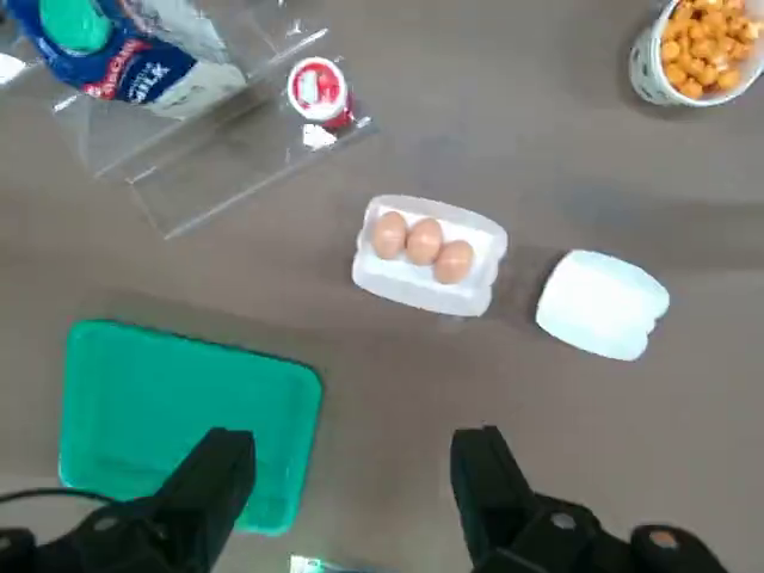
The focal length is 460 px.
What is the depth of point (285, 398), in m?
0.63
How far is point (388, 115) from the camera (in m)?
0.54
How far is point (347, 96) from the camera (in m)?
0.47
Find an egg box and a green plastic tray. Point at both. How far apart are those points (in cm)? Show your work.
Egg box: at (399, 281), depth ≈ 56.8 cm
Green plastic tray: at (147, 393), depth ≈ 63.1 cm
Offset across the image ≈ 37.7 cm
Depth offset = 63.1 - 56.8 = 6.3 cm
Straight-line distance = sqrt(offset across the image^2 + depth offset^2) = sqrt(37.7^2 + 6.3^2) = 38.2 cm
